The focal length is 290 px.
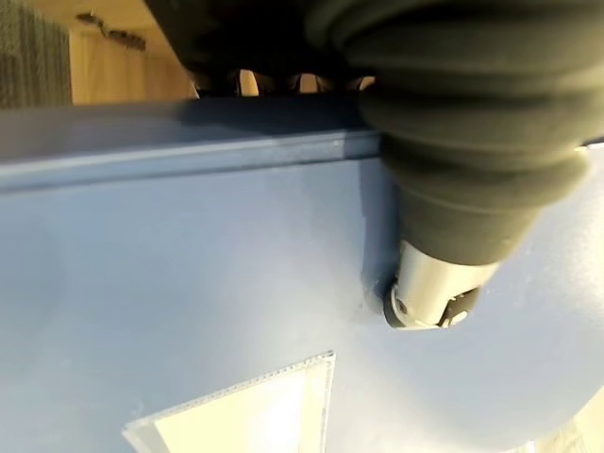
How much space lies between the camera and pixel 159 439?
0.10 m

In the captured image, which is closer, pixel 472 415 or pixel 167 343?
pixel 167 343

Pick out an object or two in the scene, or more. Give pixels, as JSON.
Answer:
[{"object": "blue cover", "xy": [189, 282]}]

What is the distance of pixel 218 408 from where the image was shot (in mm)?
102

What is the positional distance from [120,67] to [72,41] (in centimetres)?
9.0

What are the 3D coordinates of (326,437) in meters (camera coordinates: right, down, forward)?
(0.008, 0.088, 0.134)

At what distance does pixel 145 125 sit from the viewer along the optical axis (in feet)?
0.21

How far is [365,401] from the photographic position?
0.13 meters

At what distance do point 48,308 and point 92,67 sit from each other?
723mm

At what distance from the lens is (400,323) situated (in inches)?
3.84

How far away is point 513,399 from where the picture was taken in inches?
6.33

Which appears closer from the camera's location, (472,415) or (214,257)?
(214,257)

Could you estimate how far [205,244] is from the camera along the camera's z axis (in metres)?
0.07

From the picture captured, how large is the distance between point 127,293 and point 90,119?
0.128ft

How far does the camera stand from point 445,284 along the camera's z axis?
7.9 centimetres

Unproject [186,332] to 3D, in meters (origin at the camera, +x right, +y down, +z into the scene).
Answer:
(-0.033, 0.024, 0.080)

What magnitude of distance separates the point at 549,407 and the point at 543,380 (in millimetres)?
39

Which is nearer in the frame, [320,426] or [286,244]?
[286,244]
